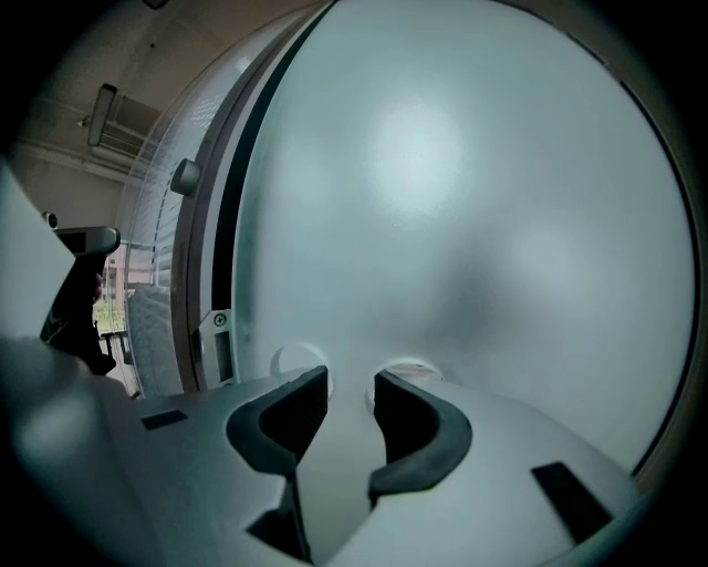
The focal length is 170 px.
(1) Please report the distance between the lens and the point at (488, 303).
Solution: Roughly 11.8 centimeters
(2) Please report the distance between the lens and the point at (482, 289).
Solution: Roughly 11.9 centimeters
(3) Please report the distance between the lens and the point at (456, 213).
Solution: Roughly 12.0 centimeters
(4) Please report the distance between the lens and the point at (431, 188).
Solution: Roughly 12.1 centimeters
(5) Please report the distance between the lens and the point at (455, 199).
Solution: Roughly 11.9 centimeters
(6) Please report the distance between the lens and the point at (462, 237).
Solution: Roughly 12.0 centimeters
